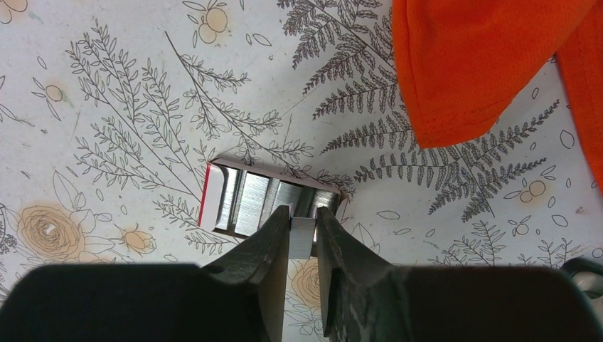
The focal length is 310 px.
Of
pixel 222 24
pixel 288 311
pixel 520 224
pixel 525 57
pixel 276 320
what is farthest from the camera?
pixel 288 311

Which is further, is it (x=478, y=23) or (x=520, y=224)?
(x=520, y=224)

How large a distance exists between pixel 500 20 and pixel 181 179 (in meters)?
0.163

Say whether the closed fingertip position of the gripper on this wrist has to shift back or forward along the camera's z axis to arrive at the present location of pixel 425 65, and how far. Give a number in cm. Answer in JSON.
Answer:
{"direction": "back", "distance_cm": 1.9}

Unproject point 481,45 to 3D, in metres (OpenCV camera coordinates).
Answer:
(0.070, -0.051, 0.121)

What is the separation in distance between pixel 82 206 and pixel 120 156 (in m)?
0.044

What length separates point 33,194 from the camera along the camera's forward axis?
178 mm

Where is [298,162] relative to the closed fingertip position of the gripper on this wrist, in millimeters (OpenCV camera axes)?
(-2, -25, 11)

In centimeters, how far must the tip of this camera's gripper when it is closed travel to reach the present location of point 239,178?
3.7

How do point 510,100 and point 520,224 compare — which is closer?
point 510,100

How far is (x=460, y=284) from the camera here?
3.2cm

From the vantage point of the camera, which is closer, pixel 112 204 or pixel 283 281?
pixel 283 281

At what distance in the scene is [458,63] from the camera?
126 mm

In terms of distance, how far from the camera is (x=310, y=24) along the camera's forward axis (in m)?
0.136

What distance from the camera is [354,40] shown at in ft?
0.451

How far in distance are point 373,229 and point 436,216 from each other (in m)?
0.034

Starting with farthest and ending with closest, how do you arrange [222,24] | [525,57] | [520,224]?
[520,224]
[222,24]
[525,57]

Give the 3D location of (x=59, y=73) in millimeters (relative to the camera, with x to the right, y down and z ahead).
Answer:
(-122, -50, 151)

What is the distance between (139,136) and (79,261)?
0.100 m

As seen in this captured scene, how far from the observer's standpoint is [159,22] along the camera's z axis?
140 millimetres

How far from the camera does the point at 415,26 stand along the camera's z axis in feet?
0.410

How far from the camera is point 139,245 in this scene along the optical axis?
0.609ft

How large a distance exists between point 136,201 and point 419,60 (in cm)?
16.4

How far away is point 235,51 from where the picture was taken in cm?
14.2

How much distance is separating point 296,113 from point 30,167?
154 mm

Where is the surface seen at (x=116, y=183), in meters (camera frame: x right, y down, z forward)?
(-0.105, 0.005, 0.172)

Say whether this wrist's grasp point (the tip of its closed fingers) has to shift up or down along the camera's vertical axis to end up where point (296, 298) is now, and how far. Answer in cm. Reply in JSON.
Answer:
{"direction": "down", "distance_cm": 6.0}
